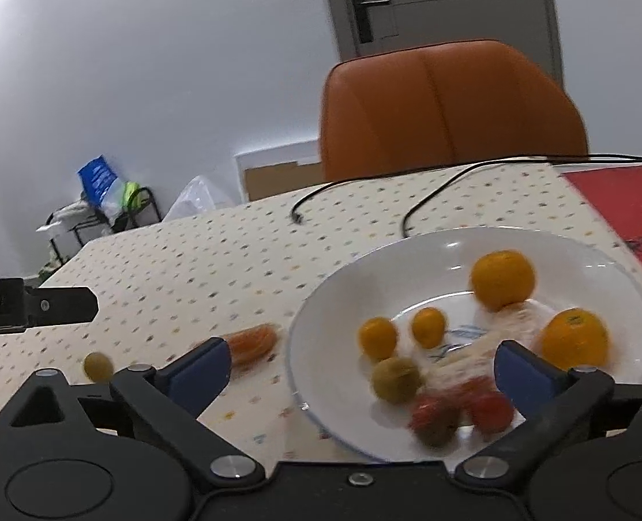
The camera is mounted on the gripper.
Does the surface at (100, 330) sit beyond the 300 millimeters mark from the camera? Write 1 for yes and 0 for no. 1
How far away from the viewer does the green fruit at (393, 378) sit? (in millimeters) 220 millimeters.
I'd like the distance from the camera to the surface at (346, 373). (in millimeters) 252 millimeters.
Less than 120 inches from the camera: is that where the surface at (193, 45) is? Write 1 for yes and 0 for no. 1
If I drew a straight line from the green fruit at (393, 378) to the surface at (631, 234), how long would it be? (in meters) 0.272 meters.
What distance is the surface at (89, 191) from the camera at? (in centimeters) 176.0 centimeters.
